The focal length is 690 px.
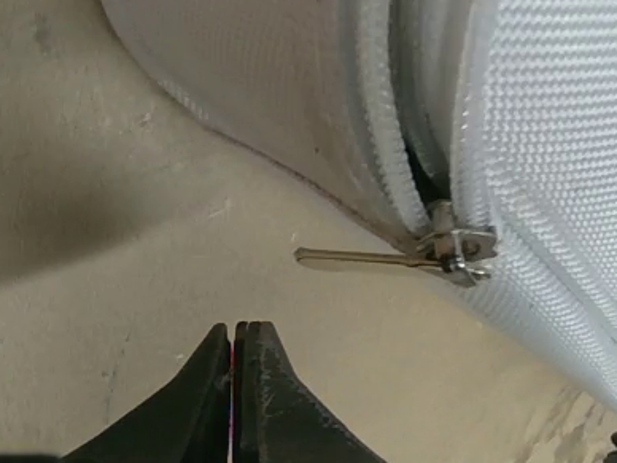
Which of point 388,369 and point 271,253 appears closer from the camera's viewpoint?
point 271,253

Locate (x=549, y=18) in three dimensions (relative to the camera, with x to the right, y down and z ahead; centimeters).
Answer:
(2.8, -2.5, 8.1)

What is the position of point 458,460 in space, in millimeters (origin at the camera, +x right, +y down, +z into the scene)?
(69, 106, 319)

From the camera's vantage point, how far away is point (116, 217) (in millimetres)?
162

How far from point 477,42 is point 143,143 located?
0.326 feet

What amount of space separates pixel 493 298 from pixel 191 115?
0.289 ft

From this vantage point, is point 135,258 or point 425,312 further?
point 425,312

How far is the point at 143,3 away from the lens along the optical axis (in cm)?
12.2

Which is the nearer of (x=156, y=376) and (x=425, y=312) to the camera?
(x=156, y=376)

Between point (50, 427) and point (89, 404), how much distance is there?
0.037ft

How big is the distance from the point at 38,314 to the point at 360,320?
109 millimetres

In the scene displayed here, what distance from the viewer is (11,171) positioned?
142 mm

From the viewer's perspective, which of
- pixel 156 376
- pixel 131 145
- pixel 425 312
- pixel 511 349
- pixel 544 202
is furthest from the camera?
pixel 511 349

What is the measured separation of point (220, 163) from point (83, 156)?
3.5cm

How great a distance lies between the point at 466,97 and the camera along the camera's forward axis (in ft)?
0.26

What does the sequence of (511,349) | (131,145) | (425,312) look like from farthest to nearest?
1. (511,349)
2. (425,312)
3. (131,145)

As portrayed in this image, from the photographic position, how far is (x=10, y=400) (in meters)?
0.17

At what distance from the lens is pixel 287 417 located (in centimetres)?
9.2

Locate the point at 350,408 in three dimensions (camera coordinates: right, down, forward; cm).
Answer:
(1.5, 6.4, 25.1)

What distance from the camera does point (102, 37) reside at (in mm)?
142

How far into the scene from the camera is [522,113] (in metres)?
0.09

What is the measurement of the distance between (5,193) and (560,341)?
0.12 m

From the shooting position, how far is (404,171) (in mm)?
86
